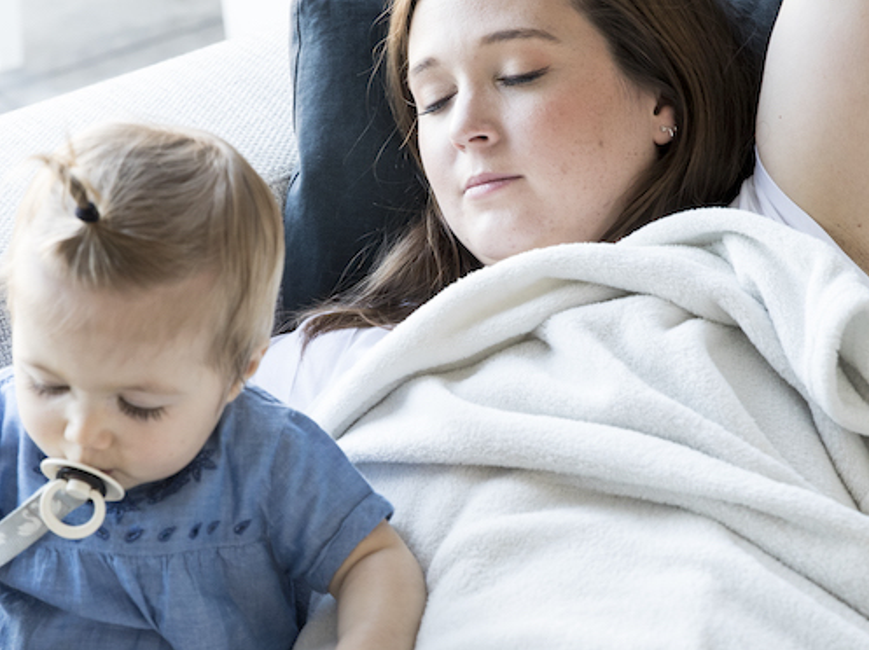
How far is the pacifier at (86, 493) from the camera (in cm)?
96.1
